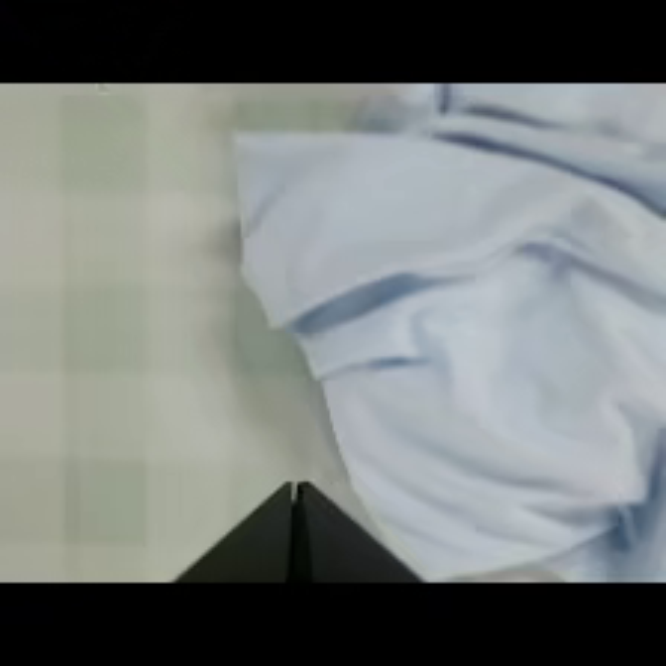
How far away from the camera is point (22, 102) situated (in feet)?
1.065

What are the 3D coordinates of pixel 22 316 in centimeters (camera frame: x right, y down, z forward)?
(-13.0, -2.6, 33.2)

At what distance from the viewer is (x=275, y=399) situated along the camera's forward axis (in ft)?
1.110

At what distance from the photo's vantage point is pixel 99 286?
0.331 m

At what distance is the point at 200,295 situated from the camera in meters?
0.331

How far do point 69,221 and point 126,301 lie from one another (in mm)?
47

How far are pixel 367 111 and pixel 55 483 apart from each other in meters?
0.239

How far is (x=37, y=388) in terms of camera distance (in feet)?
1.102

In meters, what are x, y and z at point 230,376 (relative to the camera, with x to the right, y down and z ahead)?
(-0.029, 0.003, 0.337)

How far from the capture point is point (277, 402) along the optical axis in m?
0.339

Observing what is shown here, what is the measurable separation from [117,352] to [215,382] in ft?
0.165

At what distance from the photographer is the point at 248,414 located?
1.112 ft

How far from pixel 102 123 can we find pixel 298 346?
143 millimetres

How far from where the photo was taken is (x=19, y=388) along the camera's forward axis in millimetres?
336

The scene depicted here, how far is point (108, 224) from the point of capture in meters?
0.330

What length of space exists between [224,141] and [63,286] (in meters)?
0.105

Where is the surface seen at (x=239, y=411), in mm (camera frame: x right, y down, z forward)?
(-25, 21, 339)

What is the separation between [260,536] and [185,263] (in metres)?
0.203
